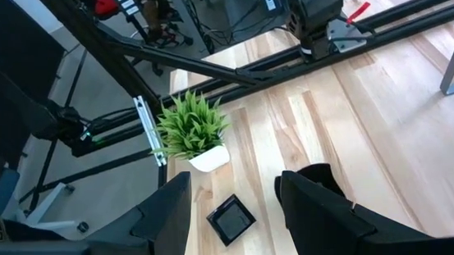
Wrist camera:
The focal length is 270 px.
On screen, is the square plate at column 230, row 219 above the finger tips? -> No.
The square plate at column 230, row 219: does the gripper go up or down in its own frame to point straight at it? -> Move down.
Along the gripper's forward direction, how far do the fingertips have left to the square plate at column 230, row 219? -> The square plate at column 230, row 219 is 263 millimetres ahead.
